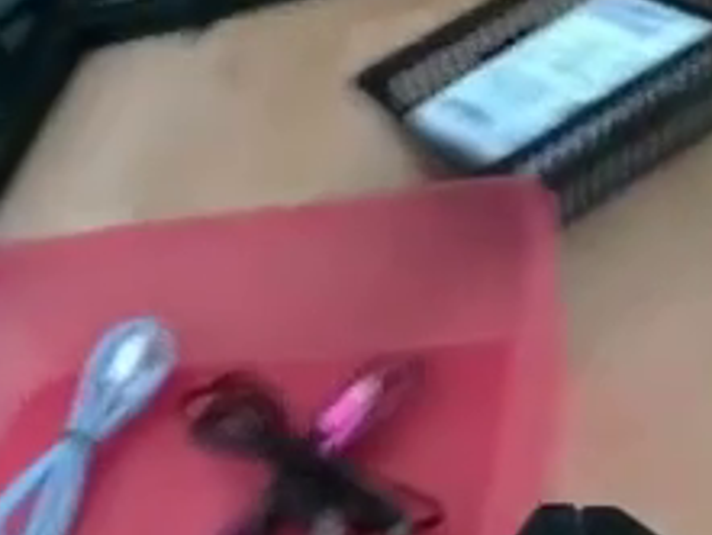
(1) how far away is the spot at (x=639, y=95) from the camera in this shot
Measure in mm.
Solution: 402 millimetres
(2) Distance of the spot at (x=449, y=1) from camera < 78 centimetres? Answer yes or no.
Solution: yes
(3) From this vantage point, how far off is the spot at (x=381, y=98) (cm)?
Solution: 45.4 centimetres
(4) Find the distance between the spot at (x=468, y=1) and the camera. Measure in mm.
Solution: 609 millimetres
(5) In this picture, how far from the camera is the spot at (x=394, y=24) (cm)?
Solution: 61.8 centimetres
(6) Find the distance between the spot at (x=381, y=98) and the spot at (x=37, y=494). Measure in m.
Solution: 0.211 metres
